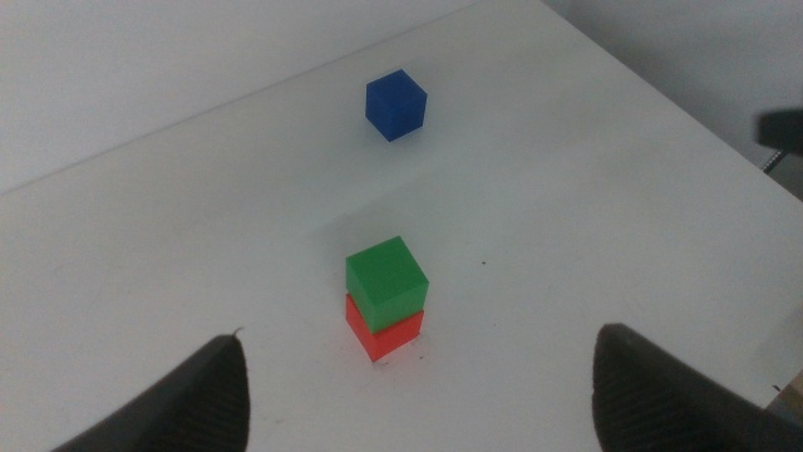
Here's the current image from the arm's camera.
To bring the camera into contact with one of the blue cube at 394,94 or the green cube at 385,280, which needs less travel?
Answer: the green cube
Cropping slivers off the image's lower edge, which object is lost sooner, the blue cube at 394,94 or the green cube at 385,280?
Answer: the green cube
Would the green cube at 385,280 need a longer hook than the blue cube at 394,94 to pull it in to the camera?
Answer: no
